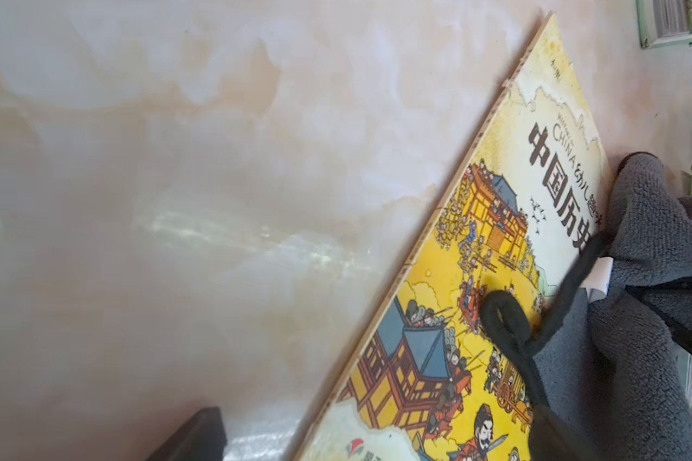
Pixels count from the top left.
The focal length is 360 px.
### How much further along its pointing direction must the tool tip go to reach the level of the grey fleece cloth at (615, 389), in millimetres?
71 millimetres ahead.

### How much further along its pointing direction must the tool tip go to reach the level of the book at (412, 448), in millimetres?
26 millimetres ahead.

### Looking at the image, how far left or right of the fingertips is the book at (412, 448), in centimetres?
Just about 1.4 centimetres to the right.

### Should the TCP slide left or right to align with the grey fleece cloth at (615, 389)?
Easy: right.

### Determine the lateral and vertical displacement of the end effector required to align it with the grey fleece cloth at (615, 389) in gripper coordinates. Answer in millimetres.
Shift 128 millimetres to the right and 76 millimetres down.

